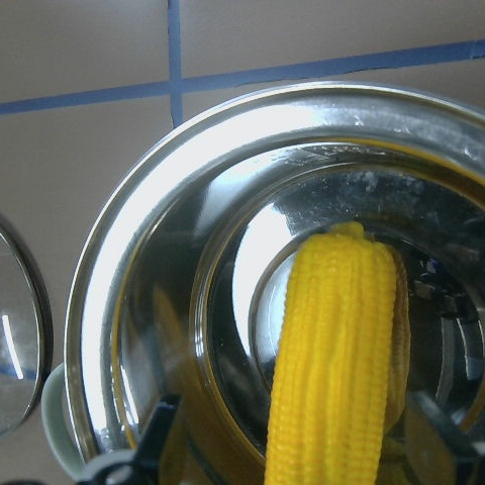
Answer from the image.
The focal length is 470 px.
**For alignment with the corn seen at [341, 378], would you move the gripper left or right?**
right

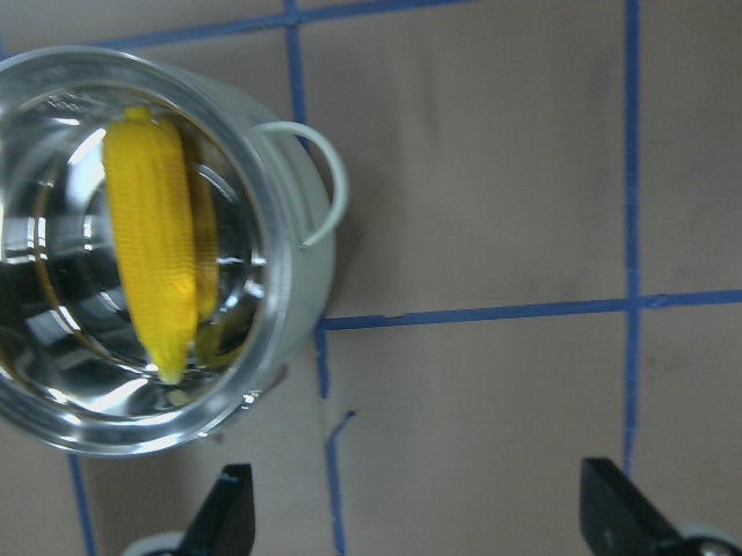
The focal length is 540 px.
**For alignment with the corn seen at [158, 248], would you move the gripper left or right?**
left

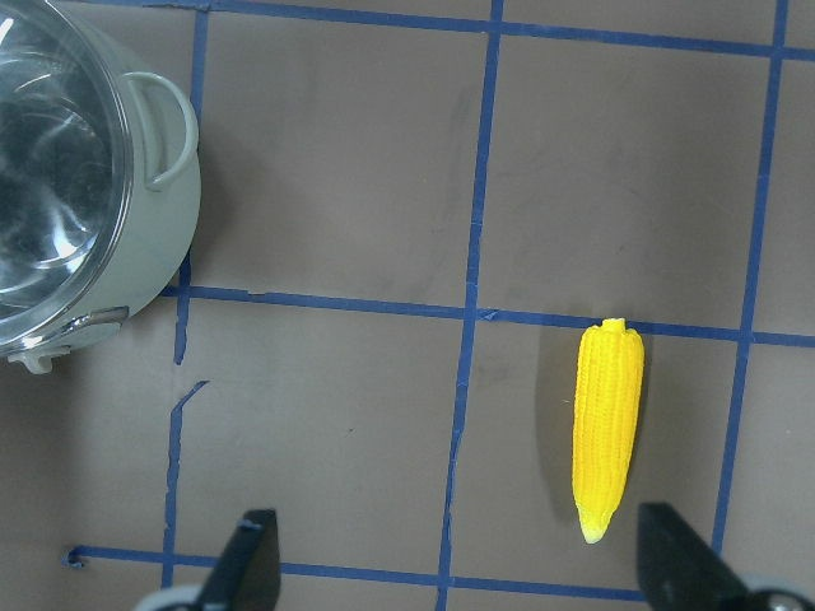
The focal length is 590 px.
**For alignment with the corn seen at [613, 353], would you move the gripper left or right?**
right

